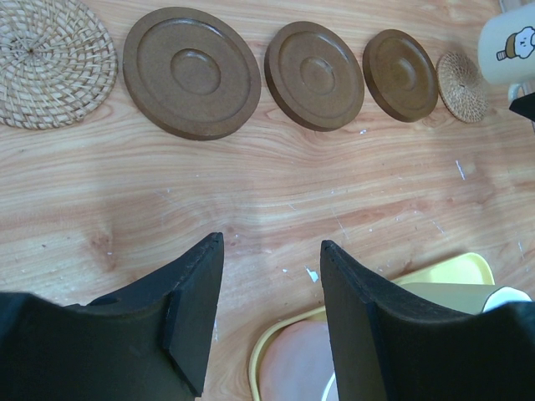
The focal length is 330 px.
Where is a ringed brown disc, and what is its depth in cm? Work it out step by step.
Location: (192, 74)
Endpoints: (124, 73), (259, 73)
Apparent size = 259 - 124 = 135 px
Actual size ≈ 10.9 cm
Distance = focal length × actual size / apparent size = 330 × 10.9 / 135 = 26.6 cm
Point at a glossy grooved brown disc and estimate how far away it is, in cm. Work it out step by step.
Location: (314, 79)
Endpoints: (285, 26), (341, 125)
Apparent size = √((341 - 285)² + (125 - 26)²) = 114 px
Actual size ≈ 10.7 cm
Distance = focal length × actual size / apparent size = 330 × 10.7 / 114 = 31.0 cm
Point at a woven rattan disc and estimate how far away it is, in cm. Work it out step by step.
Location: (461, 87)
Endpoints: (454, 53), (469, 122)
Apparent size = √((469 - 454)² + (122 - 53)²) = 71 px
Actual size ≈ 9.7 cm
Distance = focal length × actual size / apparent size = 330 × 9.7 / 71 = 45.1 cm
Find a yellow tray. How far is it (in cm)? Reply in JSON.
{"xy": [469, 267], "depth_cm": 37.2}
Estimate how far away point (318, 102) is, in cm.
30.9
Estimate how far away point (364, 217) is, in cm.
32.2
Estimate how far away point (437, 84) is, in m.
0.40
